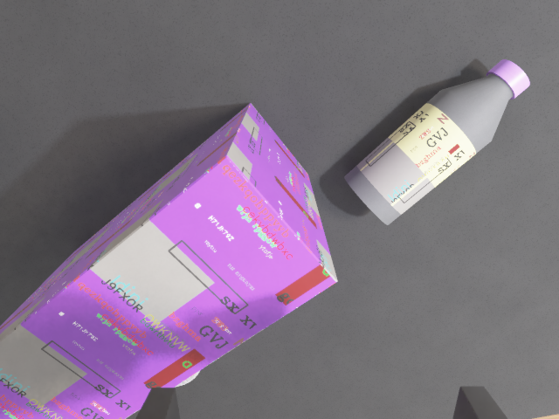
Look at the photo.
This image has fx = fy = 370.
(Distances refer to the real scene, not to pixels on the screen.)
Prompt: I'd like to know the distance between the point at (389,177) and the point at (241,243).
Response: About 17 centimetres.

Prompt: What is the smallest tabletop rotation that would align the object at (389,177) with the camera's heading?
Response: About 47°.

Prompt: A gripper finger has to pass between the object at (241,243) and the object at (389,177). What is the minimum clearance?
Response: About 3 centimetres.

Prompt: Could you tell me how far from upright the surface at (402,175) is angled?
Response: About 71°.

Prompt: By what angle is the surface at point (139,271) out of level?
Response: About 0°.

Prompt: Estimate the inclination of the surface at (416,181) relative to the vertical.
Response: About 86°.

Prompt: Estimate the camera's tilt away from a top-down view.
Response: About 23°.

